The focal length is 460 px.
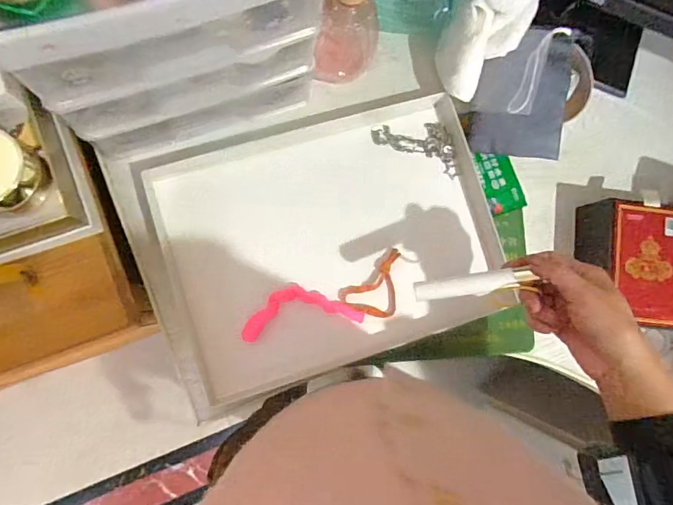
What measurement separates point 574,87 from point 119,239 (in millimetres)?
529

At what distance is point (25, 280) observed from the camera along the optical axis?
40.7cm

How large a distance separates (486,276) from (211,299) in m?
0.28

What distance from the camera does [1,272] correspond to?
0.40 metres

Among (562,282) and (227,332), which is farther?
(227,332)

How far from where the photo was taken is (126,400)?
1214 mm

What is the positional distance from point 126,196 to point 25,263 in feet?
0.41

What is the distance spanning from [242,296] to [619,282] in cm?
40.8

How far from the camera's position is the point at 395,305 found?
1.687 ft

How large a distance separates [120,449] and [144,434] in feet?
0.23

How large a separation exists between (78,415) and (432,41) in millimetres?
1229

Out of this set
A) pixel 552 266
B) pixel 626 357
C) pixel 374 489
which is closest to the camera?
pixel 374 489

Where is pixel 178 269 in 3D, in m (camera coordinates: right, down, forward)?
(-0.166, 0.018, 0.485)

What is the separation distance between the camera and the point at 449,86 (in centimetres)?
52.0

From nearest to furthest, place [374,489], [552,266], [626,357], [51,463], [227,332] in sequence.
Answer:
[374,489] → [626,357] → [552,266] → [227,332] → [51,463]

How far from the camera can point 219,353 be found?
48.9 cm

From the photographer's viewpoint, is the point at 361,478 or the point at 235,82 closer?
the point at 361,478

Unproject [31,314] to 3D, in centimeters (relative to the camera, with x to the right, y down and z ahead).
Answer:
(-27.6, 5.6, 41.7)

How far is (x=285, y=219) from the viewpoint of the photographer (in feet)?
1.69

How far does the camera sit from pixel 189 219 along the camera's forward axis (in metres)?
0.49

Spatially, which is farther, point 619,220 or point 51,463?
point 51,463

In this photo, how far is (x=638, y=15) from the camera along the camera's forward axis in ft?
1.76

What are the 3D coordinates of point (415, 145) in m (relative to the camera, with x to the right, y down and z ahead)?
(0.091, -0.123, 0.535)
